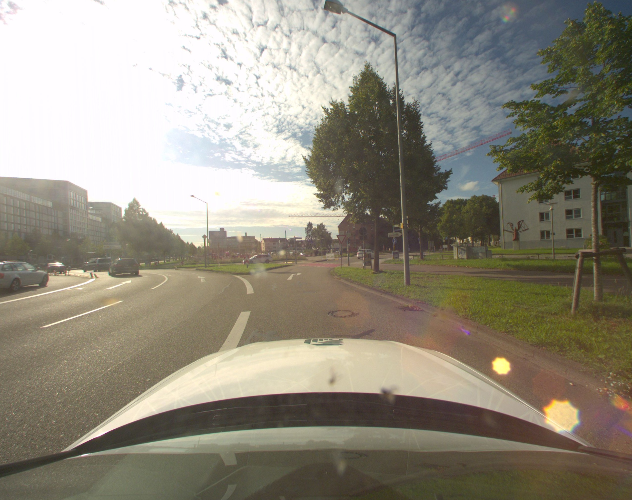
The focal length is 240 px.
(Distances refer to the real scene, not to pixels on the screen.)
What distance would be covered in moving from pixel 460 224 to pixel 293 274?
170 ft

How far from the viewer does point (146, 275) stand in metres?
21.1

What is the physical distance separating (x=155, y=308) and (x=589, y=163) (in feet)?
34.5

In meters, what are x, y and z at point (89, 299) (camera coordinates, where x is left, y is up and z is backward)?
(8.37, -1.83, -8.57)

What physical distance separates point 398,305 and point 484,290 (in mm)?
2670

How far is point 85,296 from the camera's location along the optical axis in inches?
378

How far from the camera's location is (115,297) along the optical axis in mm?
9001

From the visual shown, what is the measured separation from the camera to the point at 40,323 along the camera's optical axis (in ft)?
18.6

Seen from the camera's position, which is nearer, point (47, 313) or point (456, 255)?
point (47, 313)

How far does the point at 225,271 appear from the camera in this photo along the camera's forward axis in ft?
67.6

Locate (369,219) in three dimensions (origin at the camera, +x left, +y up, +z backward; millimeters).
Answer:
(-3461, 2041, -16553)

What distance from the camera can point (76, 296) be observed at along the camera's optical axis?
9403 millimetres

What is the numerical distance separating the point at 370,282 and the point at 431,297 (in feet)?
13.5

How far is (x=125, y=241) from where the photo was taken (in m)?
48.8

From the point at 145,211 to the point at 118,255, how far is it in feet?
113

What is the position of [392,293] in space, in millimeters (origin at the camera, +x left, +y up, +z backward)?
(-2327, -1433, -7600)

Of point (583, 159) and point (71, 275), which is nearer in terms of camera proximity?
point (583, 159)

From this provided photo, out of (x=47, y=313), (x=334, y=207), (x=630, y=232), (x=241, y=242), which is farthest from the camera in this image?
(x=630, y=232)

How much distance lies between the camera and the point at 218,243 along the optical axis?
31.1 metres

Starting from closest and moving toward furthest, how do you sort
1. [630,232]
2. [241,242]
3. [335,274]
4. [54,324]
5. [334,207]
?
[54,324]
[335,274]
[334,207]
[241,242]
[630,232]

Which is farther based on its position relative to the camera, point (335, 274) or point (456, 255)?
point (456, 255)

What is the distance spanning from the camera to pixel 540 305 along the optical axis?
5206 millimetres

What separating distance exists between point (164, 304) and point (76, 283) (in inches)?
499
